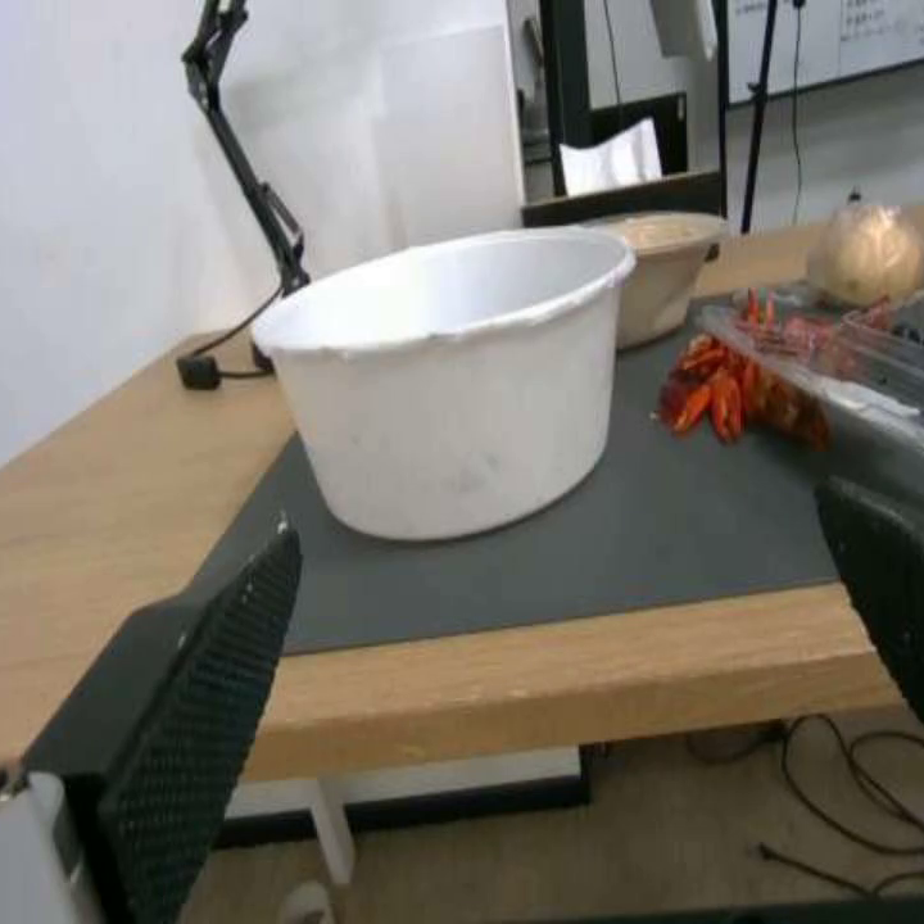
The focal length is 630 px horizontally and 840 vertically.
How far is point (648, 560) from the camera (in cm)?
29.7
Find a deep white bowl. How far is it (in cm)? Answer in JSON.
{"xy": [451, 380], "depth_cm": 29.4}
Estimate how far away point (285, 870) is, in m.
1.16
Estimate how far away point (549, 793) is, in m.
1.13
